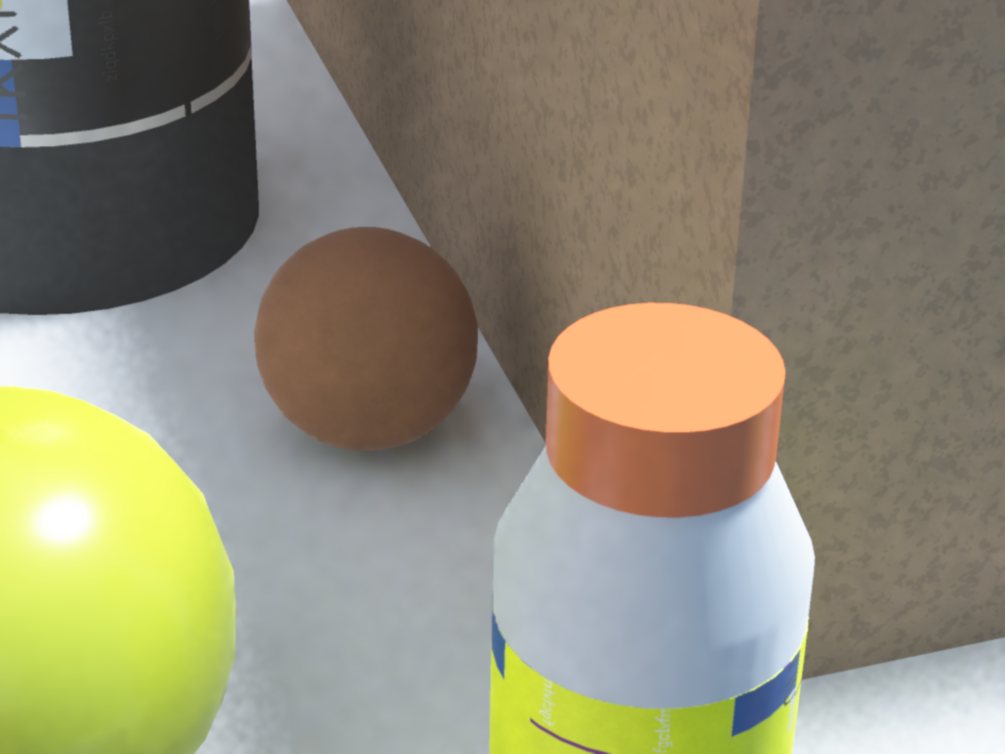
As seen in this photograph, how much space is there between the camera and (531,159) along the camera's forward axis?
1.342 ft

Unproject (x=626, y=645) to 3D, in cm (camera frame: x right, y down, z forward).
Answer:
(1.6, 3.4, 27.7)

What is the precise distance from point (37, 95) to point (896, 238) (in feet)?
0.625

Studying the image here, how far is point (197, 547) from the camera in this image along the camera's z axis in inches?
12.55

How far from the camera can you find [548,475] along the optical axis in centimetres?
28.4

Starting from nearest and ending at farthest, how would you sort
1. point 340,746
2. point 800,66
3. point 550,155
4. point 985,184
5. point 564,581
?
point 564,581, point 800,66, point 985,184, point 340,746, point 550,155

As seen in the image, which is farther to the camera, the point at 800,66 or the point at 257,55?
the point at 257,55

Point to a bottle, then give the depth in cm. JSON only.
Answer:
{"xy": [653, 549], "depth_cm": 27.5}

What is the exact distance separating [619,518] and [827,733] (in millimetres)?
103

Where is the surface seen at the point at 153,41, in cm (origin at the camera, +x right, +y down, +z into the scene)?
(-7.0, -6.8, 44.2)

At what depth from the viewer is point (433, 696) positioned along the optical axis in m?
0.367

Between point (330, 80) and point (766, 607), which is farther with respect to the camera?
point (330, 80)

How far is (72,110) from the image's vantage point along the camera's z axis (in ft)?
1.447

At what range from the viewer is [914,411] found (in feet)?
1.140

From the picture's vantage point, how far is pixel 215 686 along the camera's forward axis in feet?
1.055

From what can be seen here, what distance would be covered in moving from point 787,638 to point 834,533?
7.2 centimetres

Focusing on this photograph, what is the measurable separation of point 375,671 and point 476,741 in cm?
2.4

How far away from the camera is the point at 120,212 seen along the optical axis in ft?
1.500
